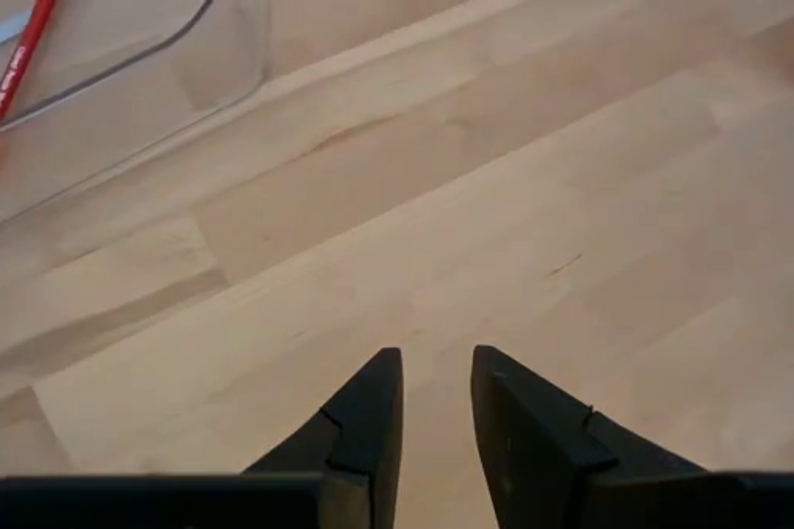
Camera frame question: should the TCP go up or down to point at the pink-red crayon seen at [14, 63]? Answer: Shift up, then it points at the pink-red crayon seen at [14, 63].
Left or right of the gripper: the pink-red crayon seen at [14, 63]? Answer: left
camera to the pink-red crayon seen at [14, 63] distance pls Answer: 10.1 in or so.
